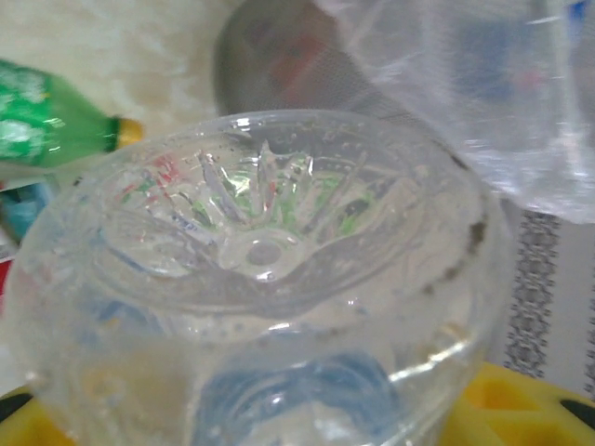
Q: Determine the physical width of the yellow cap.
A: ~1.6 centimetres
Q: For my depth test, please say which of the yellow cap and the green bottle is the farther object.
A: The yellow cap
